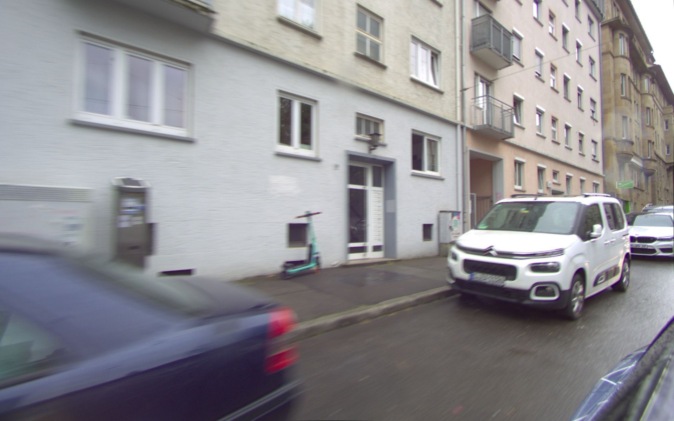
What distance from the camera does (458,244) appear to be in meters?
5.83

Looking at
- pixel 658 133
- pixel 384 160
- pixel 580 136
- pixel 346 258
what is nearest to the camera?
pixel 346 258

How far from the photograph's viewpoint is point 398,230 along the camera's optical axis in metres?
9.60

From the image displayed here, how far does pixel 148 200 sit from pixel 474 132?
10.9 m

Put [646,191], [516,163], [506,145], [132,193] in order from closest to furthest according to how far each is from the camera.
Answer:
[132,193] < [506,145] < [516,163] < [646,191]

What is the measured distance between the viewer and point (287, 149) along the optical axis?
740cm

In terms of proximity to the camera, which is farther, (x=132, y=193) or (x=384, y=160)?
(x=384, y=160)

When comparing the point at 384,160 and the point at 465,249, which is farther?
the point at 384,160

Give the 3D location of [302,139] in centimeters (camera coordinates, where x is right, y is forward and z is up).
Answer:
(-75, 881, 163)

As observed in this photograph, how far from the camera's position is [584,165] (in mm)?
20559

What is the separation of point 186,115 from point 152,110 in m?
0.55

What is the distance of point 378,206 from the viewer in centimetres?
949

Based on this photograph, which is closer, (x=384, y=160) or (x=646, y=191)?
(x=384, y=160)

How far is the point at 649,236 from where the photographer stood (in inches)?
423

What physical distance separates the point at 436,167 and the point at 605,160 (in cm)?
2050

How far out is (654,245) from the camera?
10.6 metres

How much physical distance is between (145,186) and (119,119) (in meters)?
1.06

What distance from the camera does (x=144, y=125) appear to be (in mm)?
5634

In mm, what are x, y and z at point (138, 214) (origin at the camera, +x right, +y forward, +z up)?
(-2827, 5064, -111)

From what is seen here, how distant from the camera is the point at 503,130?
1260cm

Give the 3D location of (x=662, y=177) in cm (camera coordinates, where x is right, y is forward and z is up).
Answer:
(3849, 4067, 324)

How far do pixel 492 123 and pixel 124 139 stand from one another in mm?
12830

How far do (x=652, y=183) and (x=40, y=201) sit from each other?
163 ft
